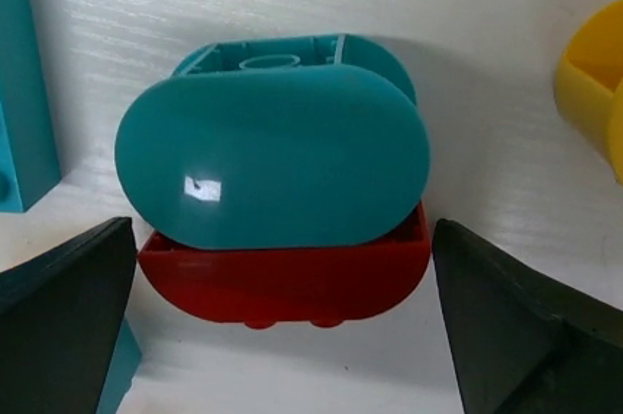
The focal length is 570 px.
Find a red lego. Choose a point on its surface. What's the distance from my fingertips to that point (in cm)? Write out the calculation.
Where the fingertips would meet: at (281, 232), depth ≈ 14.9 cm
Red lego: at (325, 287), depth ≈ 12.7 cm
Forward = object depth − fingertip depth = 12.7 − 14.9 = -2.2 cm
Right of the fingertips ≈ 1.1 cm
Down from the fingertips ≈ 0.9 cm
Distance = √(forward² + right² + down²) = √((-2.2)² + 1.1² + 0.9²) = 2.6 cm
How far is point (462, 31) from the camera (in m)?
0.129
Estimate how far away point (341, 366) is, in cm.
17.0
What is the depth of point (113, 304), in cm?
13.4
